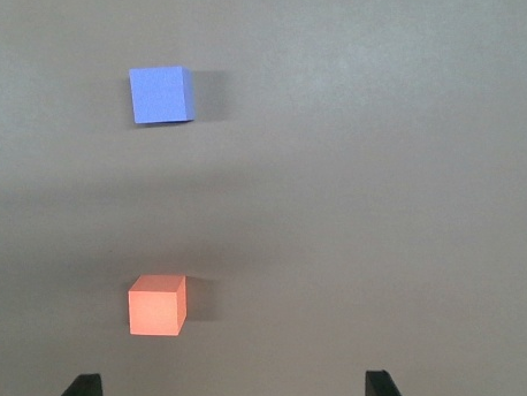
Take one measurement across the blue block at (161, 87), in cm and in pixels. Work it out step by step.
Real size ≈ 6.1 cm
Edges: (160, 67), (163, 122)
Size in the image = √((163 - 160)² + (122 - 67)²) = 55 px
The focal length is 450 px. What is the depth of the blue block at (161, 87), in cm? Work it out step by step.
Distance = focal length · real size / size in the image = 450 · 6.1 / 55 = 49.9 cm
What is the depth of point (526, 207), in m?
0.582
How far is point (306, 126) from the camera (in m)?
0.562
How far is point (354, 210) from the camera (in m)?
0.588
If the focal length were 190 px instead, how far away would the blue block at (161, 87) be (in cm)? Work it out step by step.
Distance = focal length · real size / size in the image = 190 · 6.1 / 55 = 21.1 cm
